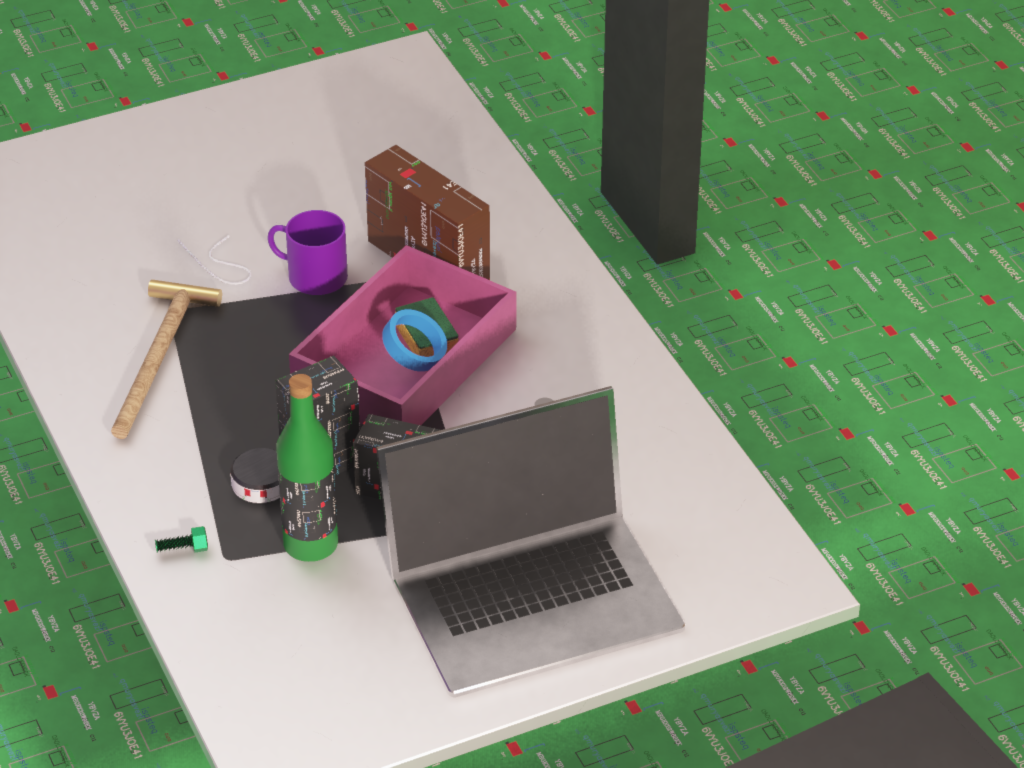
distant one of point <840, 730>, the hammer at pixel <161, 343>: hammer at pixel <161, 343>
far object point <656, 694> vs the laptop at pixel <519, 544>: point <656, 694>
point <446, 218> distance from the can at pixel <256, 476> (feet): 1.7
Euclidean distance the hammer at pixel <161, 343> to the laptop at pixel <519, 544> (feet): 2.2
